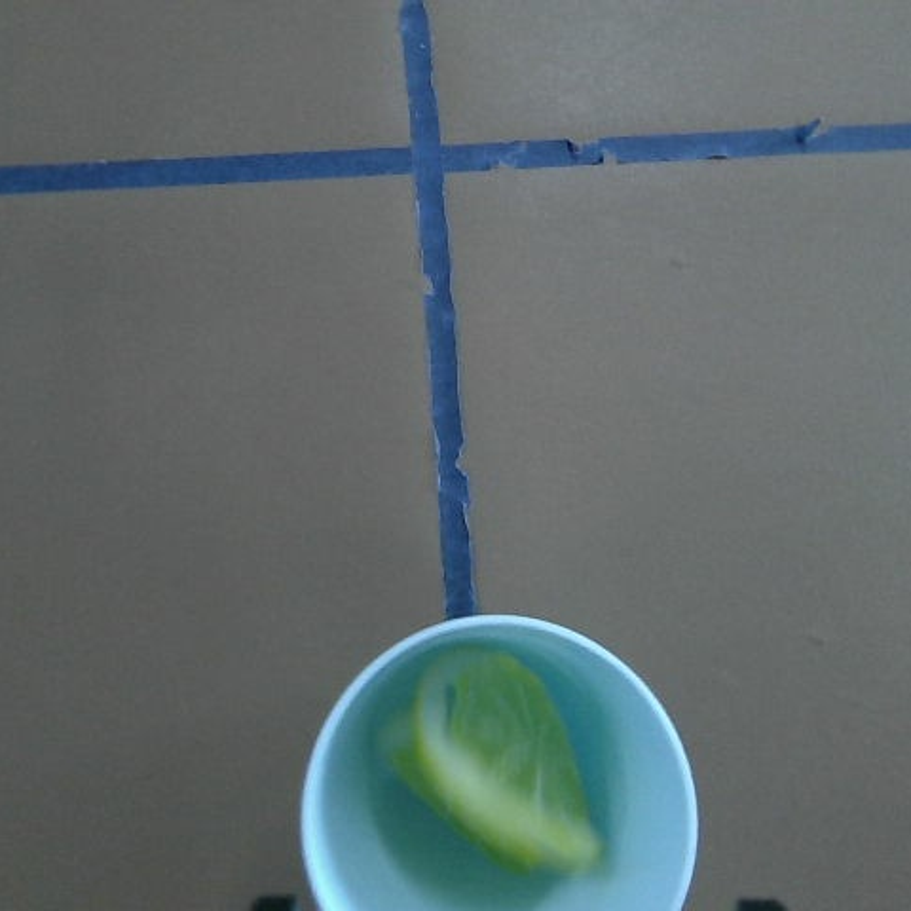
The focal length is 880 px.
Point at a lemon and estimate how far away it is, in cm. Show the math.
Position in the image: (483, 750)
Opposite edges: (420, 686), (601, 842)
Size in pixels = √((601 - 420)² + (842 - 686)²) = 239 px
Actual size ≈ 5.7 cm
Distance = focal length · actual size / size in pixels = 880 · 5.7 / 239 = 21.0 cm
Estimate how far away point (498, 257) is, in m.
0.28
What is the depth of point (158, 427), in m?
0.27
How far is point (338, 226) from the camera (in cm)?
28.5
